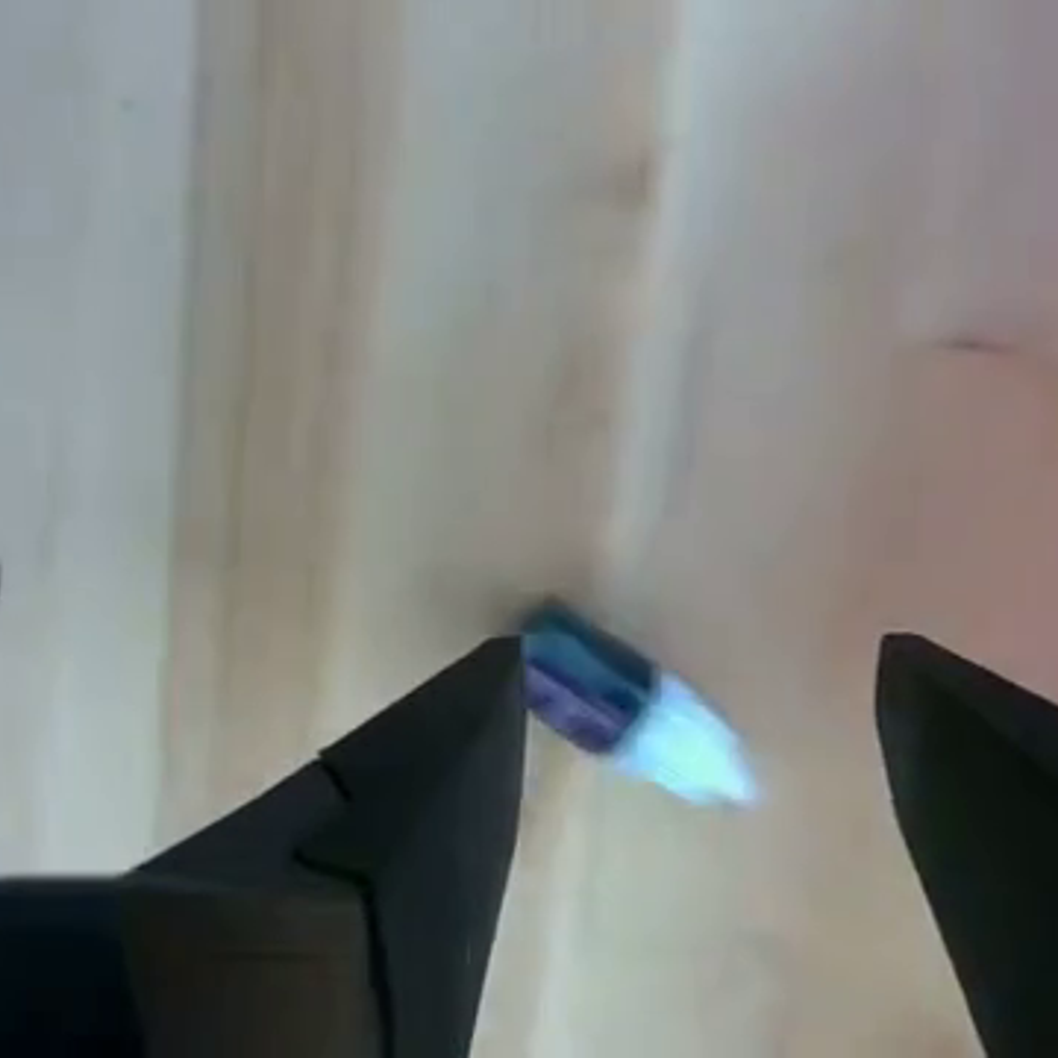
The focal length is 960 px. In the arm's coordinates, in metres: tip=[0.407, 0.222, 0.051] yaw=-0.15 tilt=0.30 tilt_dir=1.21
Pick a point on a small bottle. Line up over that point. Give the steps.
Small bottle: pixel (633, 706)
Where the gripper would land: (671, 606)
Offset right in the picture ≈ -0.008 m
Offset up in the picture ≈ -0.015 m
Picture right, in the arm's axes = (cos(yaw), sin(yaw)) = (cos(-0.15), sin(-0.15)) = (0.989, -0.149)
Picture up, in the arm's axes = (-sin(yaw), cos(yaw)) = (0.149, 0.989)
Move = offset right × picture right + offset up × picture up = -0.008 × (0.989, -0.149) + (-0.015) × (0.149, 0.989) = (-0.010, -0.014) m
New position = tip + move = (0.407, 0.222) + (-0.010, -0.014) = (0.397, 0.208) m
Distance to move = √((-0.010)² + (-0.014)²) = 0.017 m
Lined up to begin with (within 0.02 m)? 0.017 < 0.02, so yes
